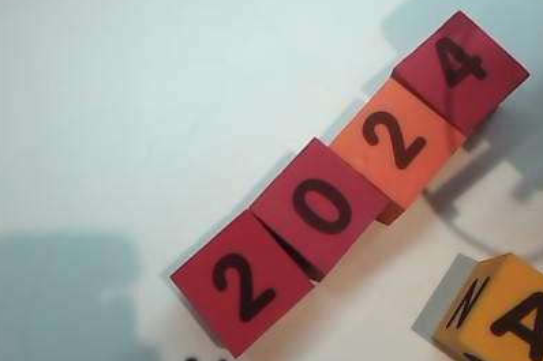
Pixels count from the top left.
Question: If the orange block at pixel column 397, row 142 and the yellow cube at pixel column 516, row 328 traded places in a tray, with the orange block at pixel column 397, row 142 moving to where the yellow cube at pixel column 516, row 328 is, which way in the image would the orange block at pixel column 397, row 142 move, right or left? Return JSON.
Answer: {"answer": "right"}

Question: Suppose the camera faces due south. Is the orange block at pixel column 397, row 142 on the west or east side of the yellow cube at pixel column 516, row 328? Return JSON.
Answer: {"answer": "east"}

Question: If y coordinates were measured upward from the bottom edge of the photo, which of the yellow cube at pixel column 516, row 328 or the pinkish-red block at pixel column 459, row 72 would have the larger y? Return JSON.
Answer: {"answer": "the pinkish-red block"}

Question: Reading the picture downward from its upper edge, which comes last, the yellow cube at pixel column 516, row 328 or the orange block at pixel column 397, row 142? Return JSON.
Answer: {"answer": "the yellow cube"}

